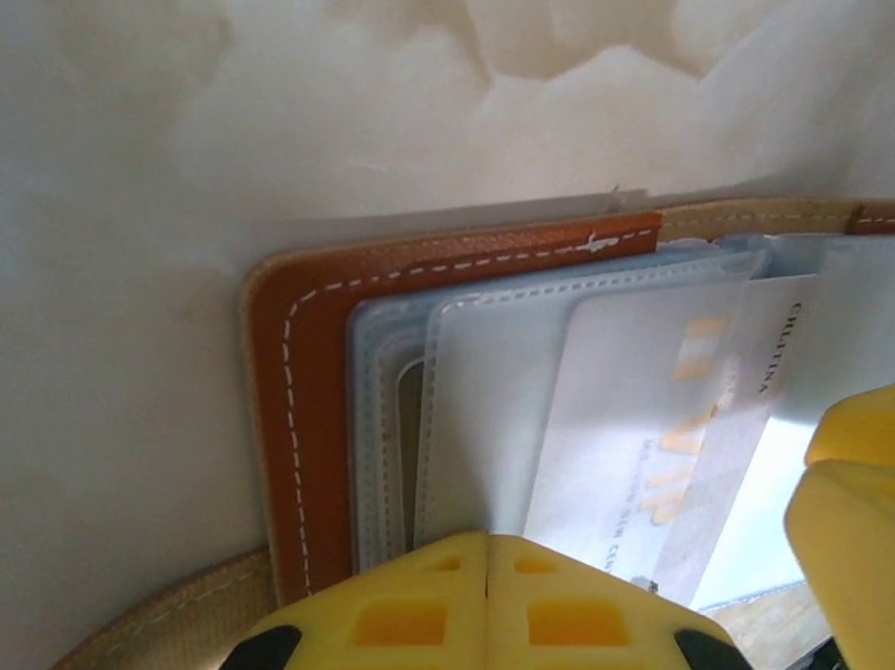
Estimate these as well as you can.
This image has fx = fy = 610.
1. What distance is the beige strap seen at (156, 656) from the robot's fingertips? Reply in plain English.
Distance from the fingertips to the beige strap seen at (156, 656): 1.8 in.
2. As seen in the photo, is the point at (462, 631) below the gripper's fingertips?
Yes.
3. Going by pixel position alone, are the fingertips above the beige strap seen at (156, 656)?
Yes.
